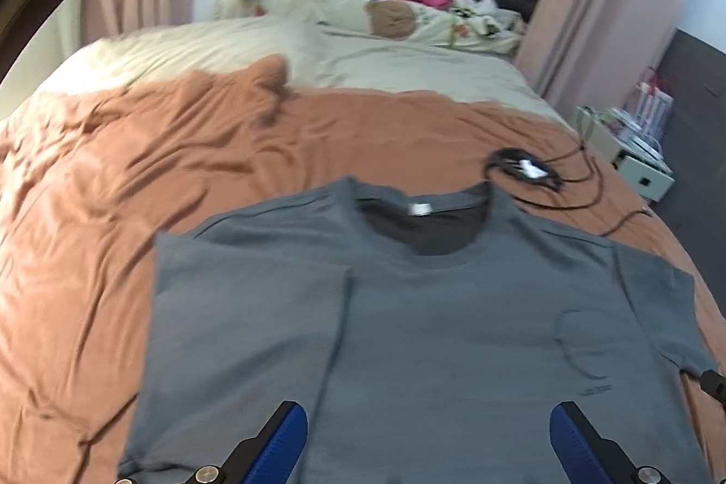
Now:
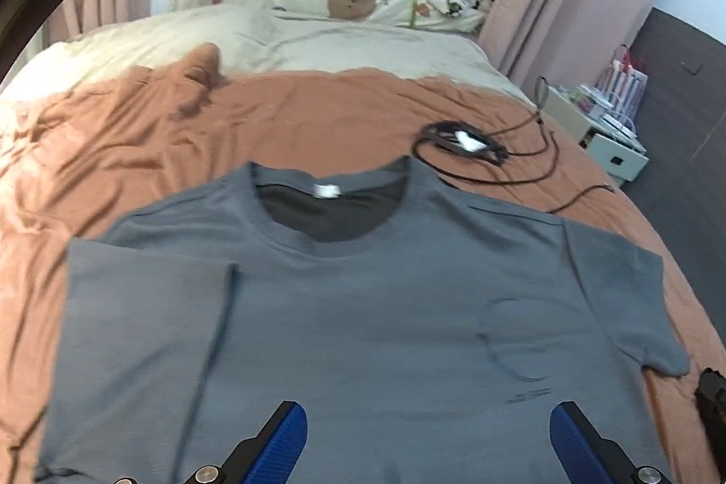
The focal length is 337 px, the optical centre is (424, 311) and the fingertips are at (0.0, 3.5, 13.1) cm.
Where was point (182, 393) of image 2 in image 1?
[307, 386]
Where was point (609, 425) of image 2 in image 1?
[654, 420]
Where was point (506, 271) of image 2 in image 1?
[571, 286]
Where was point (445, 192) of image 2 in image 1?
[521, 215]
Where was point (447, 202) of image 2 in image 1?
[522, 225]
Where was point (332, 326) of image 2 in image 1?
[441, 329]
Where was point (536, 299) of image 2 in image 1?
[596, 311]
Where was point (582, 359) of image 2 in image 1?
[633, 362]
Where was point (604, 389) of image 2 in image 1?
[651, 388]
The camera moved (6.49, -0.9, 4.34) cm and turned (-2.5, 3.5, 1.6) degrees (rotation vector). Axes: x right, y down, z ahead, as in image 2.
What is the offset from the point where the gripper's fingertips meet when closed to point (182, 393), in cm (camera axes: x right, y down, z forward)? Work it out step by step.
Same point in image 1: (307, 386)
Lens distortion: too large to triangulate
Depth ≈ 17.4 cm
Right of the camera ≈ -15.9 cm
Down from the camera ≈ 5.4 cm
From the fingertips = (right, down, depth) − fingertips = (-15.9, 5.4, 17.4) − (0.0, 3.5, 13.1) = (-15.9, 1.9, 4.3) cm
Between the fingers? no
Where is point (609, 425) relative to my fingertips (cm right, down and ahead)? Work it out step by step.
Same point in image 1: (654, 420)
Lens distortion: too large to triangulate
Depth ≈ 25.6 cm
Right of the camera ≈ 16.6 cm
Down from the camera ≈ 10.2 cm
From the fingertips = (right, down, depth) − fingertips = (16.6, 10.2, 25.6) − (0.0, 3.5, 13.1) = (16.6, 6.7, 12.5) cm
Between the fingers? no
